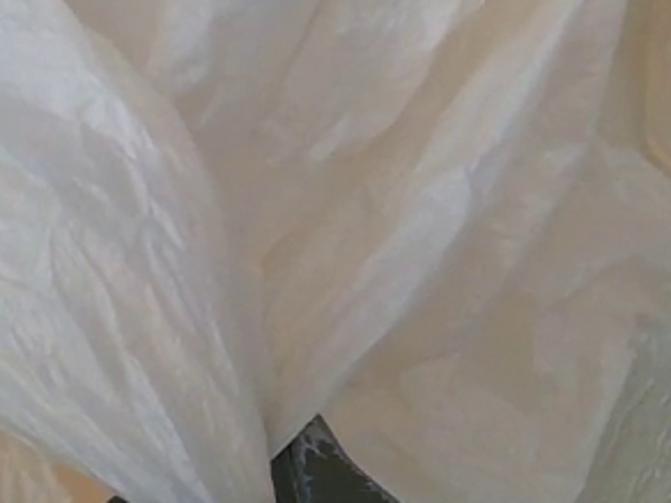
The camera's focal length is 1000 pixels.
[request] Depth to the surface at (596, 481), please. Roughly is fine.
[reply] 286mm
[request] what is distance of the surface at (469, 178) to the camera
Roughly is fine.
[reply] 125mm
[request] Please identify which of the surface at (132, 481) and the surface at (391, 33) is nearest the camera.
[reply] the surface at (132, 481)
